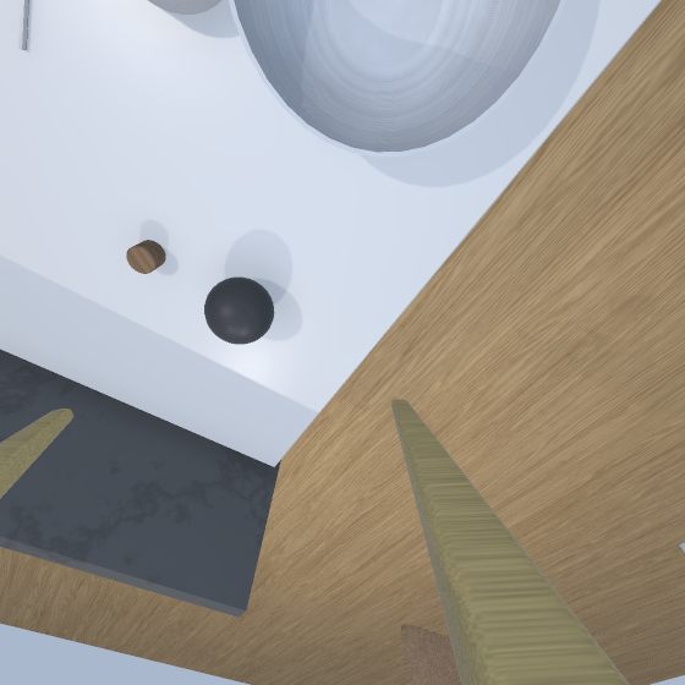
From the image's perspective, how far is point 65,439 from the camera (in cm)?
39.6

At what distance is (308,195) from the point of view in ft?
1.038

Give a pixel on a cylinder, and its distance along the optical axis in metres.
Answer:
(146, 256), 0.328 metres

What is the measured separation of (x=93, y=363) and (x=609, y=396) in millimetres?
1704

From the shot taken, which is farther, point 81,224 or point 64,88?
point 81,224

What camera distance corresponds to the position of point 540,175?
990mm

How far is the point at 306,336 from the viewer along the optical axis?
1.298ft

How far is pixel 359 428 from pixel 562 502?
3.769ft

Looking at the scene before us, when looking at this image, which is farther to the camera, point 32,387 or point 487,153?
point 32,387

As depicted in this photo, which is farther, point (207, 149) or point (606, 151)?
point (606, 151)

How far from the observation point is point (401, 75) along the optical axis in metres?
0.264

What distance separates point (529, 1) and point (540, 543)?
242.3 cm

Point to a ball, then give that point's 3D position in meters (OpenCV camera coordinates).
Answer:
(239,311), at (-0.093, -0.028, 0.311)

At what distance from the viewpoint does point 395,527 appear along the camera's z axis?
6.310ft

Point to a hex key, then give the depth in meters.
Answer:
[23, 25], 0.258 meters

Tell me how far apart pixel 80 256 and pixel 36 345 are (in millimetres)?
148

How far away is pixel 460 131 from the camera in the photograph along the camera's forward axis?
0.222 meters

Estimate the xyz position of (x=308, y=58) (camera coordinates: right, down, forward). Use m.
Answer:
(-0.024, -0.207, 0.251)

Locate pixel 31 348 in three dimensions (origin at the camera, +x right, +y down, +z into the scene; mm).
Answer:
(-376, 7, 417)

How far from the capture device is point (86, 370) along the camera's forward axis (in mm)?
432
